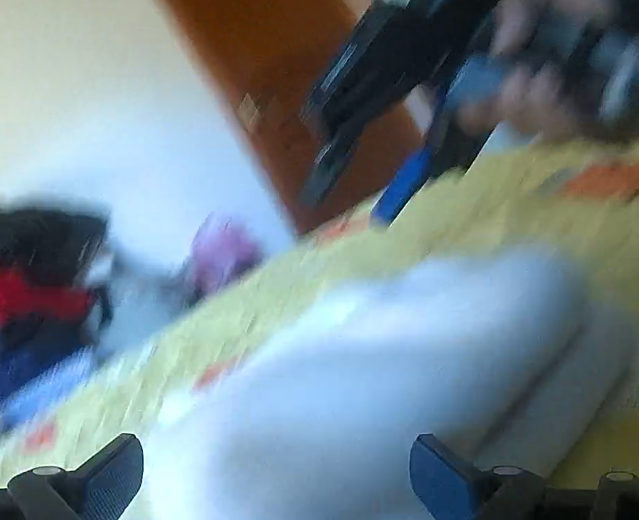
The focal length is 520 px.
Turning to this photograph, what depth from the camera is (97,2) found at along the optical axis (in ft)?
7.186

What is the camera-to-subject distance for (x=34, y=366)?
1.473m

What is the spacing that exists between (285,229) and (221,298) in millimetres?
1766

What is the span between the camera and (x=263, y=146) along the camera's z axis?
8.100ft

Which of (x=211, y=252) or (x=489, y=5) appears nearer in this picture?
(x=489, y=5)

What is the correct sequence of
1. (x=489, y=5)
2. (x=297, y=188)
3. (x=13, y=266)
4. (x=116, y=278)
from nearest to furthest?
(x=489, y=5) → (x=13, y=266) → (x=116, y=278) → (x=297, y=188)

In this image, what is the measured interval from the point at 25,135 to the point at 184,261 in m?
1.005

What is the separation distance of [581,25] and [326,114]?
0.479 feet

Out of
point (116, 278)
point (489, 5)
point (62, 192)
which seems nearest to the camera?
point (489, 5)

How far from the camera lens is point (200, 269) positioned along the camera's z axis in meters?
2.179

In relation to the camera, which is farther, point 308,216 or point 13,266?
point 308,216

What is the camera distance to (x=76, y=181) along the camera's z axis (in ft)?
7.315

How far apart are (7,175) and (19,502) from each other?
2524 millimetres

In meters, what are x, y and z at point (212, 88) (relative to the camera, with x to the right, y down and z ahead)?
(-0.504, -0.844, 2.396)

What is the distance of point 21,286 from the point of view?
1.637m

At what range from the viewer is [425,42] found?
0.856 ft

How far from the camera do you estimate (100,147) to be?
225.4 cm

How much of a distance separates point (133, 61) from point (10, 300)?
1330mm

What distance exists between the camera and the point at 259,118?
2.455 m

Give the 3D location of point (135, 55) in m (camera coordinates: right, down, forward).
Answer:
(-0.867, -1.014, 2.273)

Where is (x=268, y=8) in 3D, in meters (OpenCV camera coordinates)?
(-0.237, -1.293, 2.425)

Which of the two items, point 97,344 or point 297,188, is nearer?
point 97,344

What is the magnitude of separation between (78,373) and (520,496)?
3.057ft
